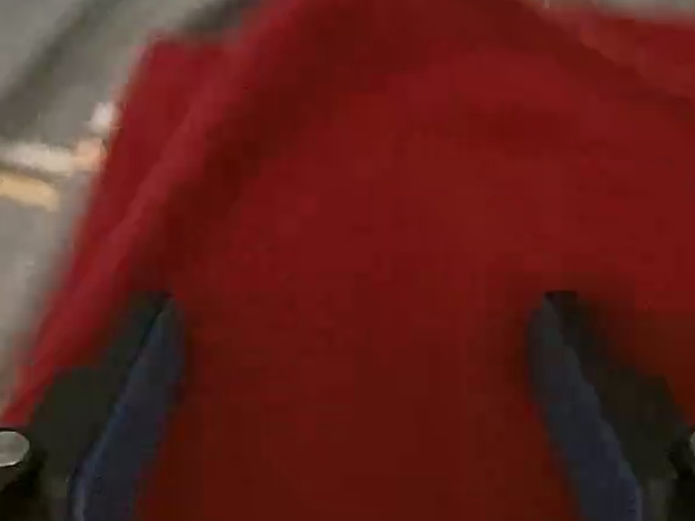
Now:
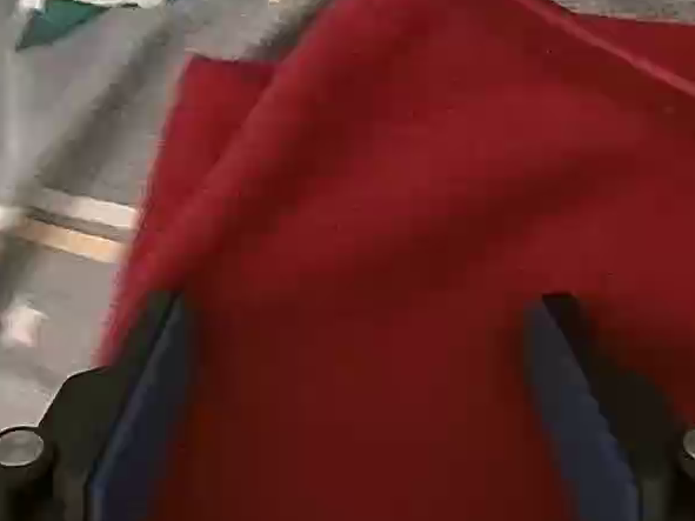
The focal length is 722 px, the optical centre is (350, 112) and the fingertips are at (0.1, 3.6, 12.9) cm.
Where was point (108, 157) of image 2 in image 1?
[47, 104]
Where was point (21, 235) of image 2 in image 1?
out of view
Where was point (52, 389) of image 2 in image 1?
out of view
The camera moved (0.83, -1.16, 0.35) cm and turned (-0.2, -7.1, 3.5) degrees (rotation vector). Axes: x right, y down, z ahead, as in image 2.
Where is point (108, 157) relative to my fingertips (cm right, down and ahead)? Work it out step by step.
Same point in image 1: (47, 104)
Lens distortion: too large to triangulate
Depth: about 20.3 cm
Right of the camera: about -7.1 cm
Down from the camera: about 1.3 cm
Offset = (right, down, depth) - fingertips = (-7.1, 1.3, 20.3) - (0.1, 3.6, 12.9) = (-7.2, -2.3, 7.4) cm
Between the fingers? no
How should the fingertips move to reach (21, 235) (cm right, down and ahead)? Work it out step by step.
Same point in image 1: out of view, so can't triangulate
Depth: about 18.8 cm
Right of the camera: about -9.4 cm
Down from the camera: about 3.5 cm
Offset = (right, down, depth) - fingertips = (-9.4, 3.5, 18.8) - (0.1, 3.6, 12.9) = (-9.5, -0.1, 5.9) cm
Between the fingers? no
